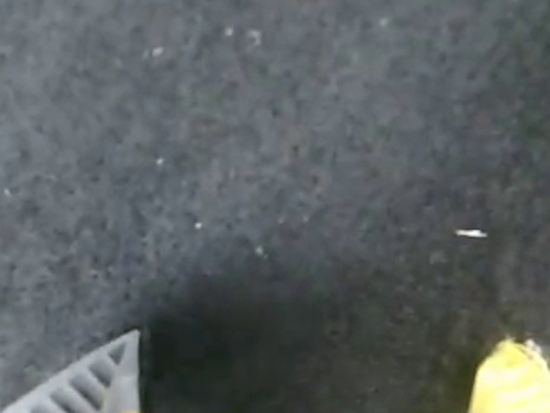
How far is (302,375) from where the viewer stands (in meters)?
0.124

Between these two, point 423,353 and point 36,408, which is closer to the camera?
point 36,408

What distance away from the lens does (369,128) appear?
0.363 ft

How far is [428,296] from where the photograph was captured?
122 mm

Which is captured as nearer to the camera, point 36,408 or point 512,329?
point 36,408

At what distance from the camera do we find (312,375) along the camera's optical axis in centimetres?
12.4

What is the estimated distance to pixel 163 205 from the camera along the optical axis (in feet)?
0.363

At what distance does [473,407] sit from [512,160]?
0.126 feet

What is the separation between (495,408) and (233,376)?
1.55 inches

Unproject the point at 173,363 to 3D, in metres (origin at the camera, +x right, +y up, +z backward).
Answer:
(-0.016, -0.025, -0.120)

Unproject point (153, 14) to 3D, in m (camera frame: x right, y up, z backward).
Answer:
(-0.016, 0.025, -0.101)

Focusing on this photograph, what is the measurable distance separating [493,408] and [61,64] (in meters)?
0.079

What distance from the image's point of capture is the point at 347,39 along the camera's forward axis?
106mm

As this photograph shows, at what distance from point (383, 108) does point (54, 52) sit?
0.046 m

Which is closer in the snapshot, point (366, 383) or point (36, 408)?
point (36, 408)

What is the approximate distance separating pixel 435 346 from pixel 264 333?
28 mm

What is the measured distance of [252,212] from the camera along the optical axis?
11.3cm

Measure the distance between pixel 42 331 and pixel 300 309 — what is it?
0.133ft

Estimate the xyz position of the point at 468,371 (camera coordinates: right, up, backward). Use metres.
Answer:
(0.031, -0.027, -0.127)

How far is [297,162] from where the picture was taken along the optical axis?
0.111 metres

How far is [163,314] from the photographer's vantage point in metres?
0.117
